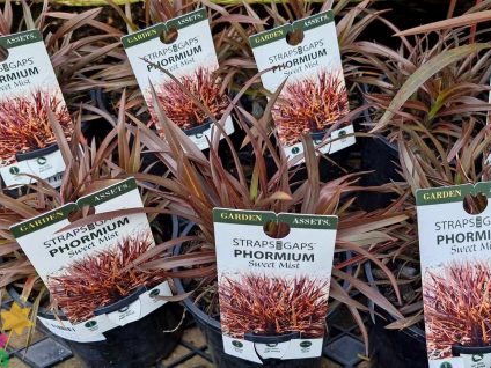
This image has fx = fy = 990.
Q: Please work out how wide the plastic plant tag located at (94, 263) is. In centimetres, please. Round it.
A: Approximately 9 cm.
